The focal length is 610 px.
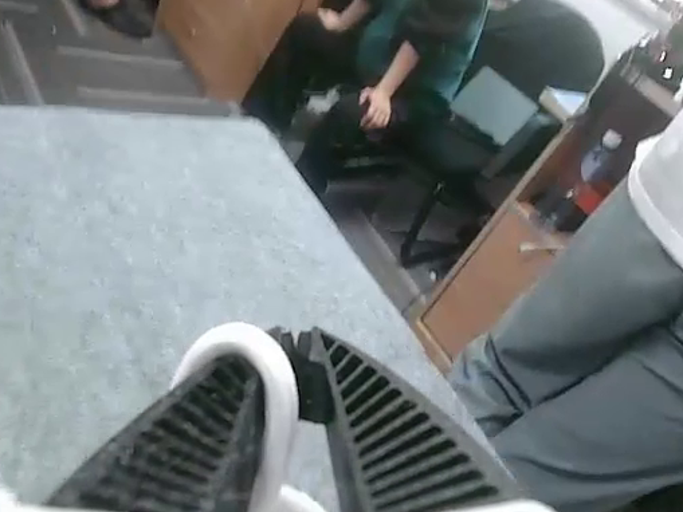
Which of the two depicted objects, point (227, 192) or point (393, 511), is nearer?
point (393, 511)

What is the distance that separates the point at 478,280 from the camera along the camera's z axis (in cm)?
132.7

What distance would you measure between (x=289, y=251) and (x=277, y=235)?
24 mm

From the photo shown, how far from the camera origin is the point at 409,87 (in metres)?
1.59

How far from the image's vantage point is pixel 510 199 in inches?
49.21

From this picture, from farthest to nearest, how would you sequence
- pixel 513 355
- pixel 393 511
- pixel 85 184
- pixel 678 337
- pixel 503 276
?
pixel 503 276, pixel 513 355, pixel 678 337, pixel 85 184, pixel 393 511

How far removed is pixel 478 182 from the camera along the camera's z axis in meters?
1.68

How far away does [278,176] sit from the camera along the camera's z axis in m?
0.74

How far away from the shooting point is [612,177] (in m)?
1.12

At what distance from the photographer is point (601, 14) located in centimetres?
173.3

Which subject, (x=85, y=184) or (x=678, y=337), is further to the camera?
(x=678, y=337)

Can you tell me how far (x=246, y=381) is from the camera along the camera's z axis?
0.12m

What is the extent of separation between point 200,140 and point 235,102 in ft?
4.42

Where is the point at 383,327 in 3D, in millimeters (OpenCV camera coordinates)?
(43, 74, 633)

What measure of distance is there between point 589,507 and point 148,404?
0.70 m

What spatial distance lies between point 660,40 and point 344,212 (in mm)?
988

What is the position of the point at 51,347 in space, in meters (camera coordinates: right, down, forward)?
(-0.218, 0.069, 0.462)

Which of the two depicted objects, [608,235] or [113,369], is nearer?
[113,369]

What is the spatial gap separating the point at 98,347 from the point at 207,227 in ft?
0.61

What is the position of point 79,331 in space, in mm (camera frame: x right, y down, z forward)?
(-205, 59, 481)

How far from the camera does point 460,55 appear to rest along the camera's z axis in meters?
1.51

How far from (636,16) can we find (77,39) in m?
1.66

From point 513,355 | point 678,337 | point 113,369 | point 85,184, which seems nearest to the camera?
point 113,369
